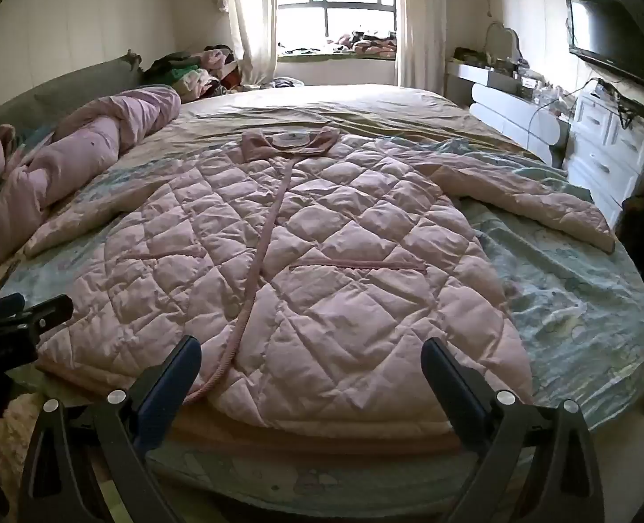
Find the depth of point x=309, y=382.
18.3 cm

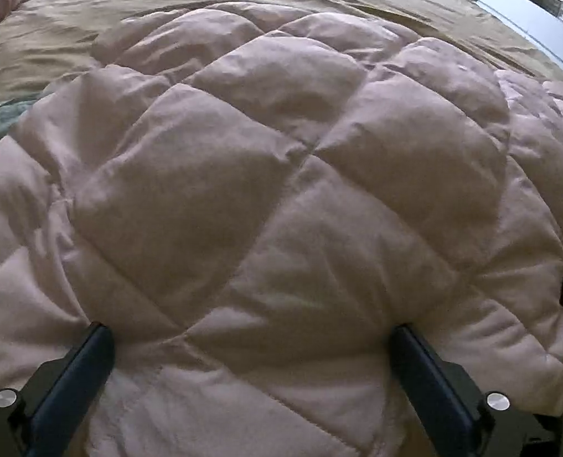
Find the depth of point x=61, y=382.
6.8 cm

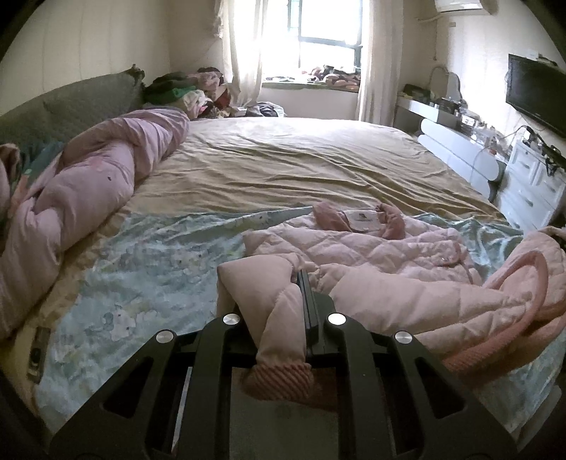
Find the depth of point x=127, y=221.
53.6 cm

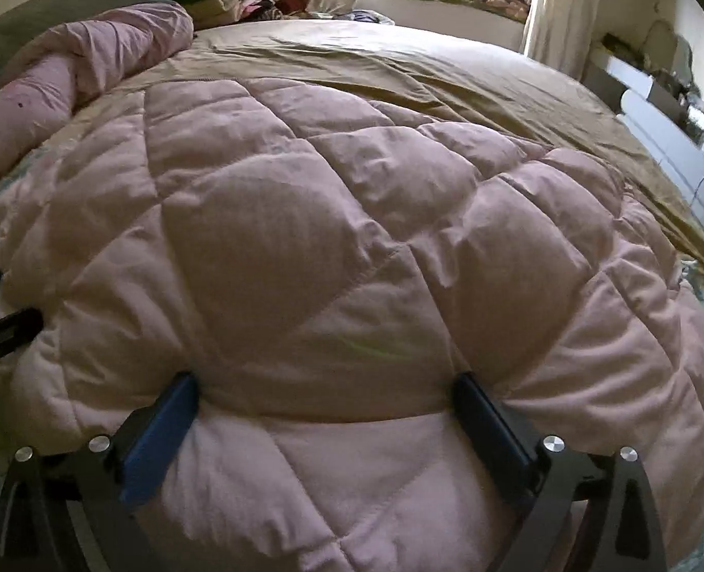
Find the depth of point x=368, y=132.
14.2 cm

